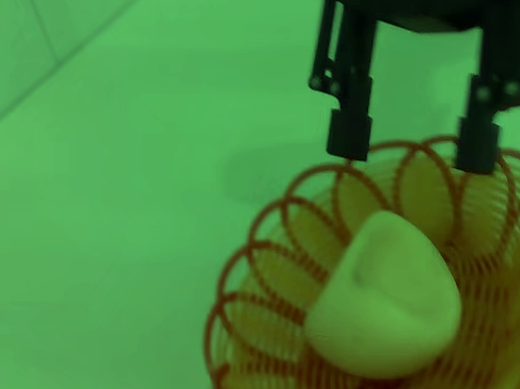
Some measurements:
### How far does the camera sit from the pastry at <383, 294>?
10.9 inches

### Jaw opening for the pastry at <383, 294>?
2.0 inches

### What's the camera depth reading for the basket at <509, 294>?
12.5 inches

